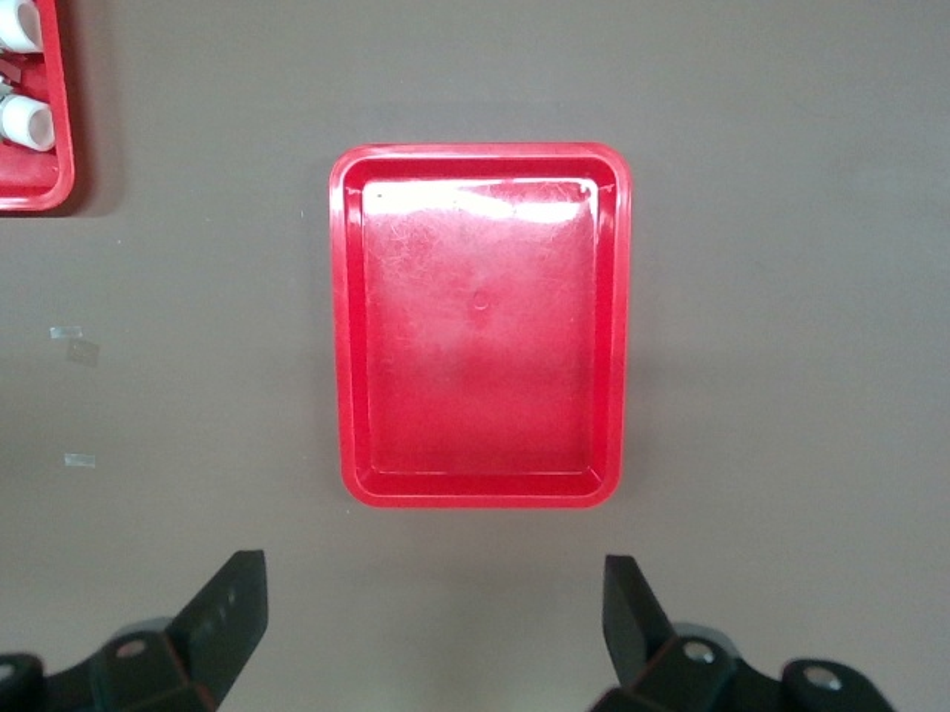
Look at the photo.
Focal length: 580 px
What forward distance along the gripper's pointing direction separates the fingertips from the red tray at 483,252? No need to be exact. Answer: Estimated 39 cm.
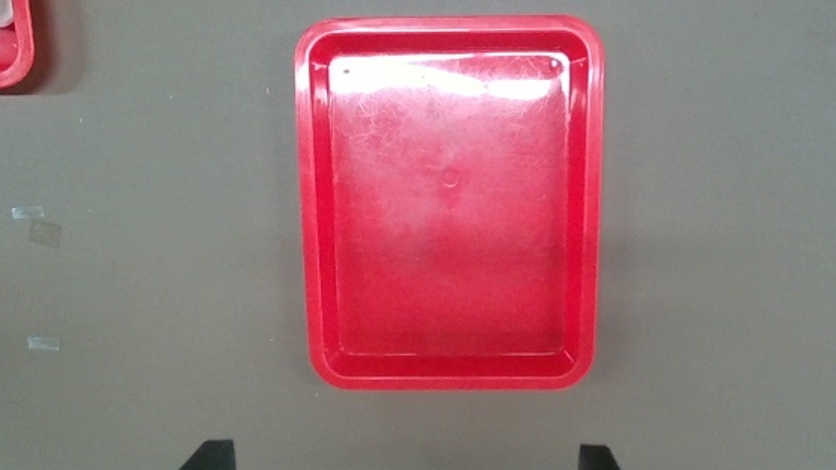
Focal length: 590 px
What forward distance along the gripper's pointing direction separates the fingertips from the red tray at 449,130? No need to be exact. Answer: Estimated 38 cm.
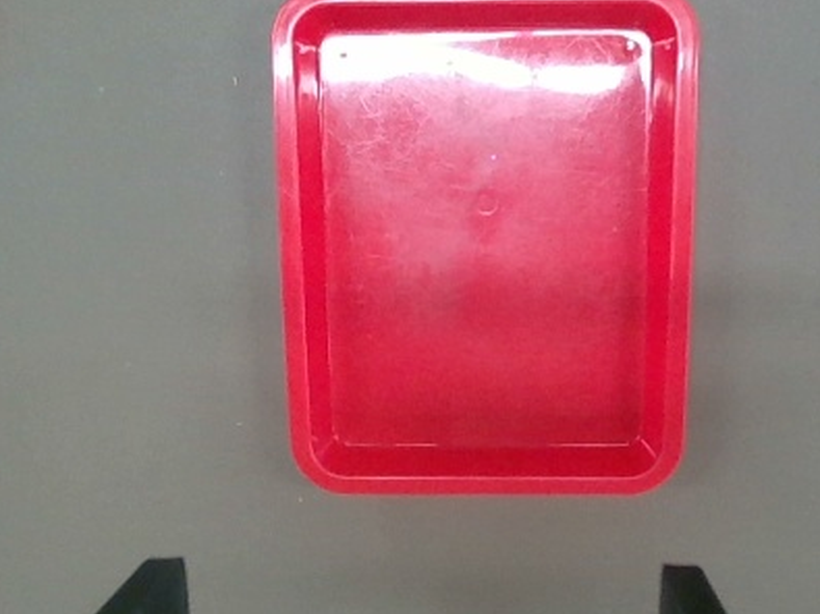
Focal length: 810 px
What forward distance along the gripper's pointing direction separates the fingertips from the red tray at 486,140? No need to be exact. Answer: Estimated 38 cm.
